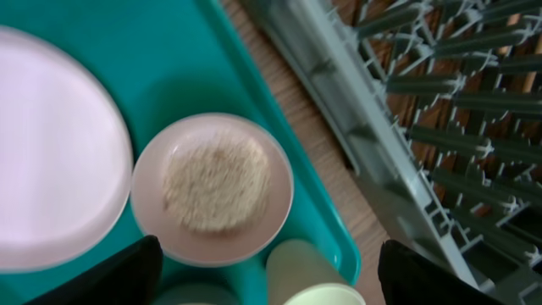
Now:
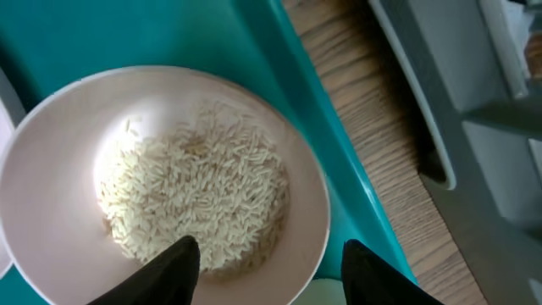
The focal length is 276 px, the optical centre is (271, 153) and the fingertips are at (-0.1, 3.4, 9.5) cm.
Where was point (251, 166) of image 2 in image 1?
[251, 164]
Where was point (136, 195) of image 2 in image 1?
[185, 183]
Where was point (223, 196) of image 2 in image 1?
[235, 183]
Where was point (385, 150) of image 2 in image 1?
[324, 156]
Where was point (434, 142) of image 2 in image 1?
[344, 149]
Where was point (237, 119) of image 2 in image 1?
[242, 138]
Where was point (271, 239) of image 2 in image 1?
[263, 207]
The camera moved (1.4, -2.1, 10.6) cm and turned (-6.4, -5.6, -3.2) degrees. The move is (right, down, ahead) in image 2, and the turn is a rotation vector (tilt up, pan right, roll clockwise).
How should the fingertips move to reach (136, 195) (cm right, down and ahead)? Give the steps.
Match in image 1: (185, 183)
Lens distortion: small
With the camera's turn undone = (185, 183) rotated by (6.4, 5.6, 3.2) degrees = (214, 148)
Parallax in x = 214 - 136 = 78 px
Pixels from centre = 214 - 271 = -57 px
Depth = (focal length * move right - pixels from centre * move ahead) / parallax = (276 * 1.4 - (-57) * 10.6) / 78 = (386.4 - (-604.2)) / 78 = 990.6 / 78 = 12.7 cm
Right of the camera = (x - centre x) * depth / focal length = (136 - 271) * 12.7 / 276 = -6.2 cm
Down from the camera = (y - centre y) * depth / focal length = (195 - 153) * 12.7 / 276 = 1.9 cm
Offset = (right, down, depth) - fingertips = (-6.2, 1.9, 12.7) - (-0.1, 3.4, 9.5) = (-6.1, -1.5, 3.2) cm
If I closed now, would that point be between the fingertips? no
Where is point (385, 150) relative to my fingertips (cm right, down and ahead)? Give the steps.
Match in image 1: (324, 156)
Lens distortion: small, but the parallax is too slight for a reliable depth
Depth by eye: about 15.4 cm
Right of the camera = (x - centre x) * depth / focal length = (385 - 271) * 15.4 / 276 = 6.4 cm
Down from the camera = (y - centre y) * depth / focal length = (150 - 153) * 15.4 / 276 = -0.2 cm
Offset = (right, down, depth) - fingertips = (6.4, -0.2, 15.4) - (-0.1, 3.4, 9.5) = (6.5, -3.6, 5.9) cm
If I closed now, would that point be between the fingertips? no
